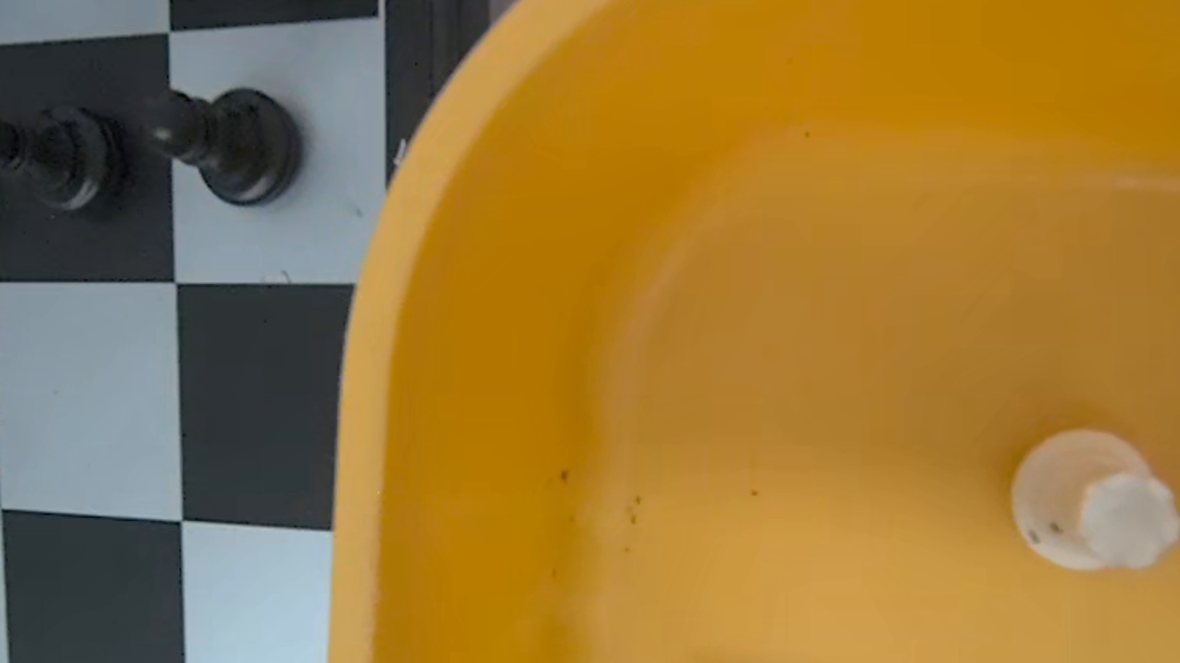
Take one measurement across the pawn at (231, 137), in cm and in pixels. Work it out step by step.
True span ≈ 2.0 cm
Endpoints: (175, 91), (287, 183)
Span in pixels = √((287 − 175)² + (183 − 91)²) = 145 px
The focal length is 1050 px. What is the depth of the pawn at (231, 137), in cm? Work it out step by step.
Distance from the camera = focal length × true span ÷ span in pixels = 1050 × 2.0 ÷ 145 = 14.5 cm
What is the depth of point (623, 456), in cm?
16.4
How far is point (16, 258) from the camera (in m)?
0.172
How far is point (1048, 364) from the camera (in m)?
0.148
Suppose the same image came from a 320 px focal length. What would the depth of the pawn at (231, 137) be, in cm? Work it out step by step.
Distance from the camera = focal length × true span ÷ span in pixels = 320 × 2.0 ÷ 145 = 4.4 cm
